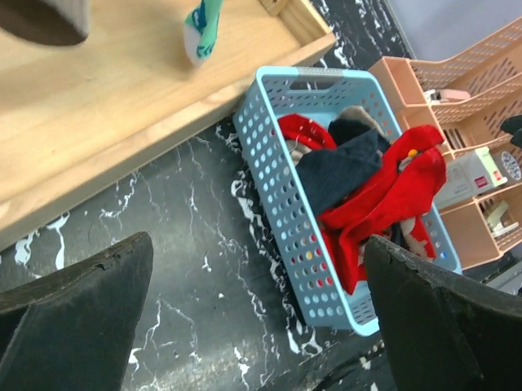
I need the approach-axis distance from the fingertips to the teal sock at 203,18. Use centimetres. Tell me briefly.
About 32.6 centimeters along the axis.
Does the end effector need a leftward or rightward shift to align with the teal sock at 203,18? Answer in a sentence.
The answer is left.
